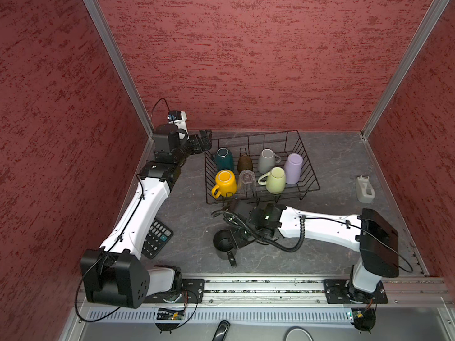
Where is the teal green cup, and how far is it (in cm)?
(223, 158), 95.1 cm
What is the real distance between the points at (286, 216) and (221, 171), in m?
0.431
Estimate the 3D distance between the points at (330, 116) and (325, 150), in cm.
18.3
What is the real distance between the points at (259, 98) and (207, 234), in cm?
66.3
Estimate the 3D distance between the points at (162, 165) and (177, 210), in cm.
43.6
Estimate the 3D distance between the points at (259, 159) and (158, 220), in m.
0.489
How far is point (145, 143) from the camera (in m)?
1.252
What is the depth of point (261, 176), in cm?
94.9
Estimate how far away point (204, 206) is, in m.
0.953
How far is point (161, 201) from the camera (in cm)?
53.2
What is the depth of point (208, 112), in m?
1.168
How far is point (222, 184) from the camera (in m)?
0.896
